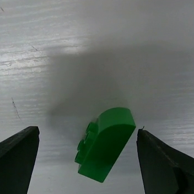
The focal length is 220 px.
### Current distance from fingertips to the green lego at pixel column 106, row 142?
18 millimeters

